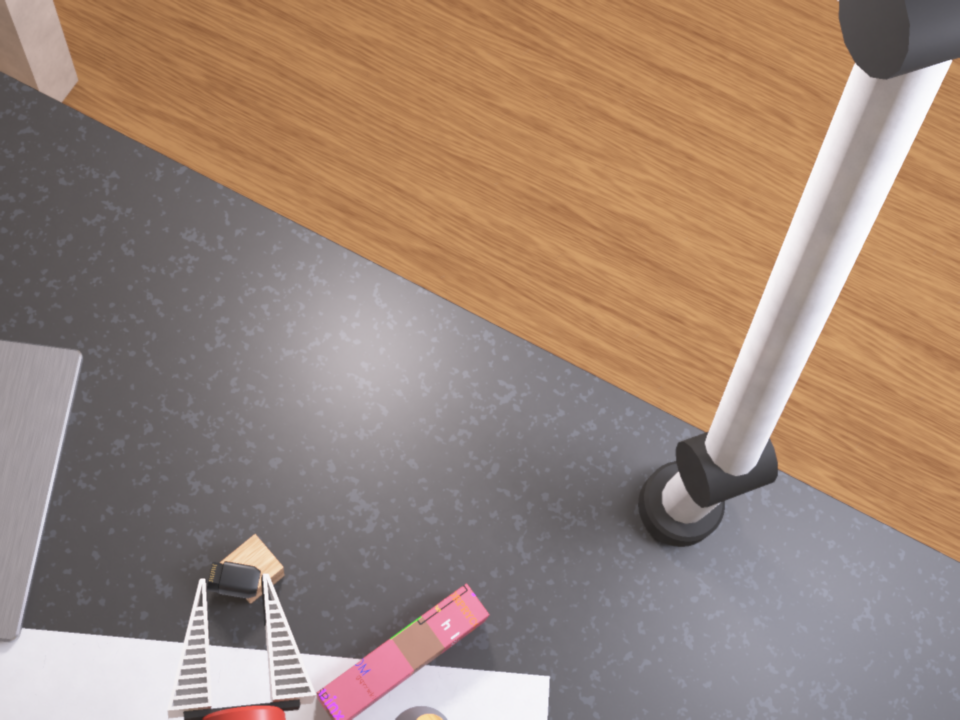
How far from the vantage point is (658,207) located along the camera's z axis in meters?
2.464

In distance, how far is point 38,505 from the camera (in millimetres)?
1281

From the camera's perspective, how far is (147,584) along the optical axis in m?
1.279

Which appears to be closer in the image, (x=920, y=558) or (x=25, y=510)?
(x=25, y=510)

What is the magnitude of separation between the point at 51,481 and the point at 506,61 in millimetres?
1520

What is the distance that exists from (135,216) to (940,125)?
1.811 m

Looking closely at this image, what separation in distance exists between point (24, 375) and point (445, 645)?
51.9cm

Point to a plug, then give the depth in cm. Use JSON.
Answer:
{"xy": [234, 579], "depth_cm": 105.4}

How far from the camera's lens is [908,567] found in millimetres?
1378

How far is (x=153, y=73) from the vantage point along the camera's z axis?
95.96 inches

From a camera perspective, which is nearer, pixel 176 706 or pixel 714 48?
pixel 176 706

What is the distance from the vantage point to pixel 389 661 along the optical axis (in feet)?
4.052

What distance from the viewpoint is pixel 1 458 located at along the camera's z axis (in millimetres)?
1293

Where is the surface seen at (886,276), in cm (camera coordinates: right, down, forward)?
(78.8, -16.2, 246.9)

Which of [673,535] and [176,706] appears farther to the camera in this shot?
[673,535]

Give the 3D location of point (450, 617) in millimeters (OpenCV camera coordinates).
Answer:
(-29, 254, 1257)

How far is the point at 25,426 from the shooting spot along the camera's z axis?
1307 mm

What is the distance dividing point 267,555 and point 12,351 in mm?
353
